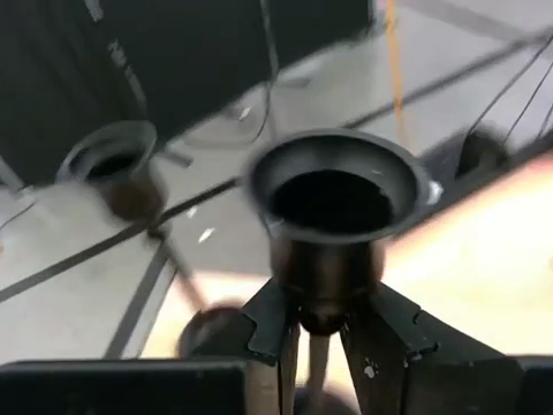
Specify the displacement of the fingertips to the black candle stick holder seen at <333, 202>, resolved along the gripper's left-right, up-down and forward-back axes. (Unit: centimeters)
Right: 0.4 centimetres; up: 2.6 centimetres; back: 0.9 centimetres
